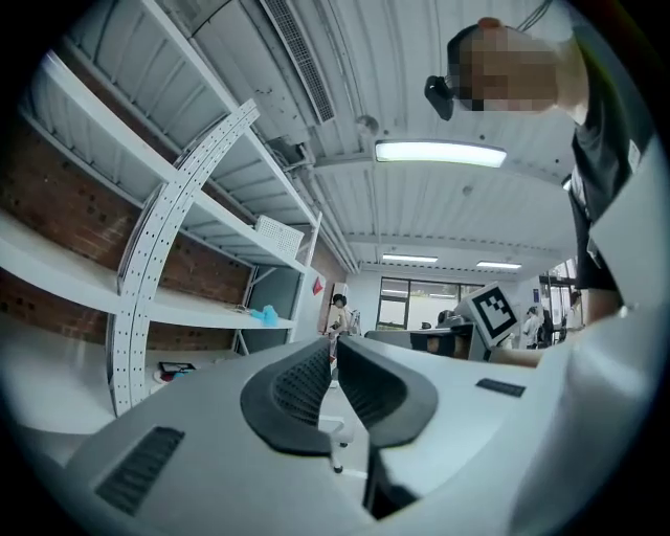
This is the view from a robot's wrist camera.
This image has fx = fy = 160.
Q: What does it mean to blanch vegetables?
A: Boil them briefly, then cool them in ice water.
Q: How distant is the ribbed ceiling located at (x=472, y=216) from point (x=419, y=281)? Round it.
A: approx. 3.1 metres
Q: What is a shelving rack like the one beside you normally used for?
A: It is used for storing items and keeping them organized off the floor.
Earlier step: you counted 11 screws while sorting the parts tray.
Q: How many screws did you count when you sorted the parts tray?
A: 11 screws
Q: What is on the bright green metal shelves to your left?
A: The shelves are white, not green; they hold a few items, including something light blue.
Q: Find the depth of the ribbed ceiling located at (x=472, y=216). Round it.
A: approx. 2.1 metres
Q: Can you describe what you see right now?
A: I see a workshop-like room through a fisheye view, with my dark gripper fingers in front, white metal shelves along a brick wall on the left, a person with a blurred face at the upper right, and lit ceiling lights overhead.
